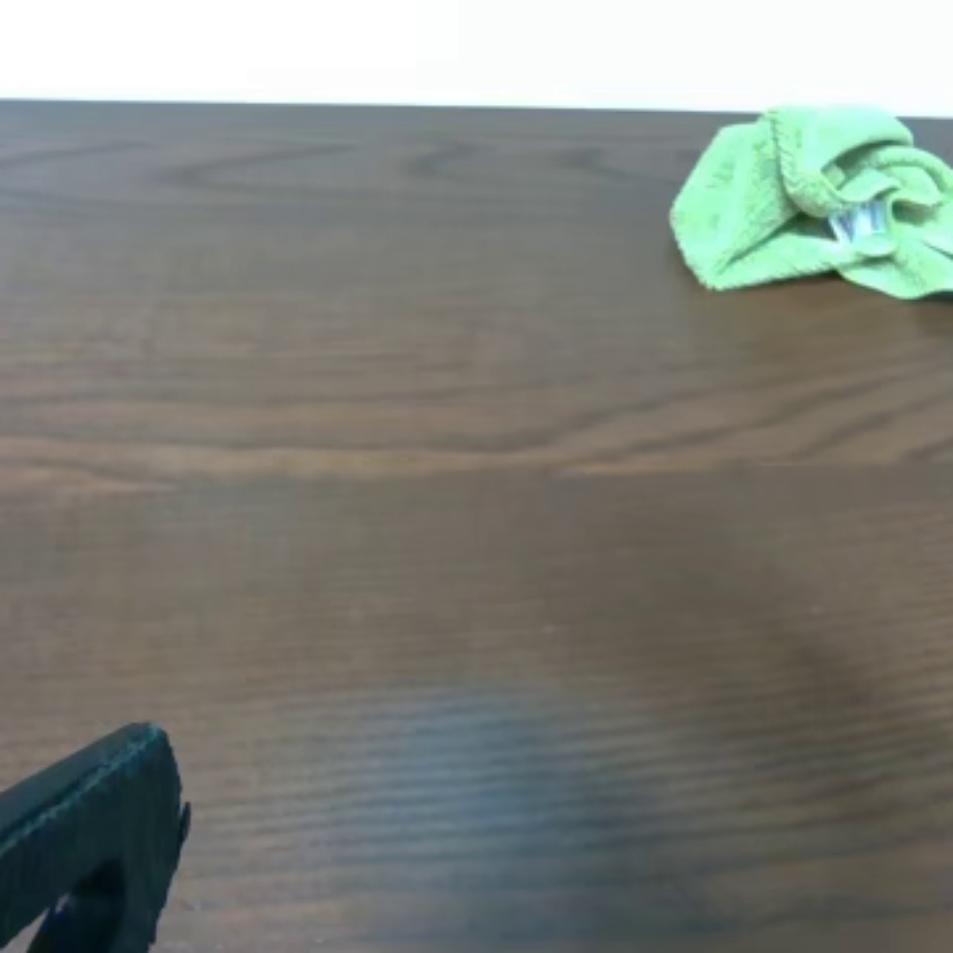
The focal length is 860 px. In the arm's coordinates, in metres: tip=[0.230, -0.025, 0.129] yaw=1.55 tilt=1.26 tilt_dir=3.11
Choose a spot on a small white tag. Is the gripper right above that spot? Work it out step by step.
Small white tag: at (859, 223)
Where the gripper would land: below the picture
Error right in the picture ≈ 0.140 m
Error up in the picture ≈ 0.345 m
Picture right, in the arm's axes = (cos(yaw), sin(yaw)) = (cos(1.55), sin(1.55)) = (0.021, 1.000)
Picture up, in the arm's axes = (-sin(yaw), cos(yaw)) = (-1.000, 0.021)
Move = error right × picture right + error up × picture up = 0.140 × (0.021, 1.000) + 0.345 × (-1.000, 0.021) = (-0.342, 0.147) m
Target = tip + move = (0.230, -0.025) + (-0.342, 0.147) = (-0.112, 0.122) m
Distance to move = √((-0.342)² + 0.147²) = 0.372 m
Lined up (within 0.02 m)? 0.372 ≥ 0.02, so no
